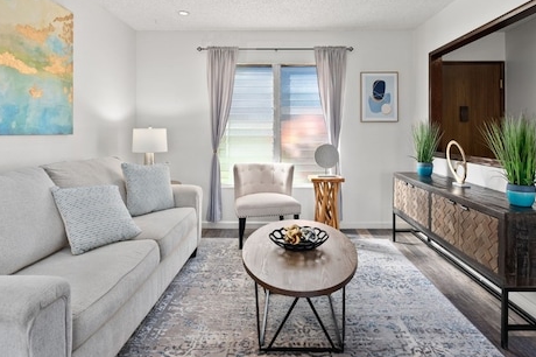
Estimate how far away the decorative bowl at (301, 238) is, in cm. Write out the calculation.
Opposite edges: (268, 234), (326, 241)
Real span: about 38.2 cm
Span in the image = sqrt((326 - 268)^2 + (241 - 234)^2) = 58 px
Focal length: about 310 px
Depth = focal length * real span / span in the image = 310 * 38.2 / 58 = 204.2 cm
